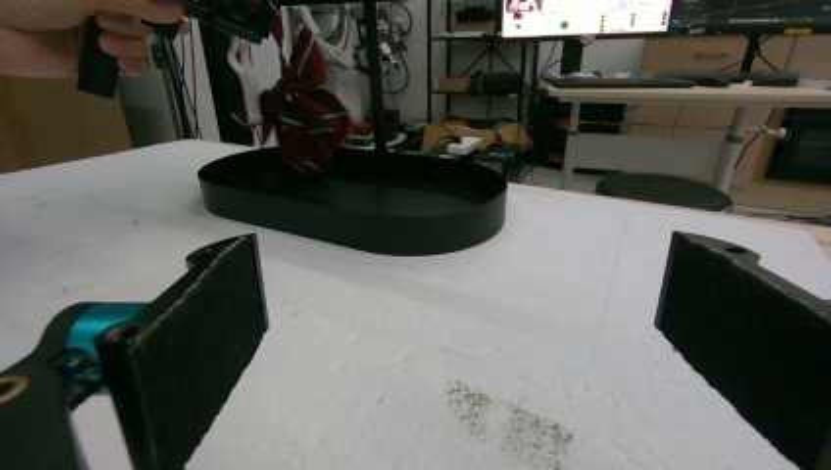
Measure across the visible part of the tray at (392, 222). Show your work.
Actual span ≈ 25.3 cm
Opposite edges: (201, 184), (503, 214)
Span in the image = √((503 − 201)² + (214 − 184)²) = 303 px
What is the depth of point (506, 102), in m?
3.088
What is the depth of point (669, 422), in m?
0.163
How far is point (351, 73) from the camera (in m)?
2.886
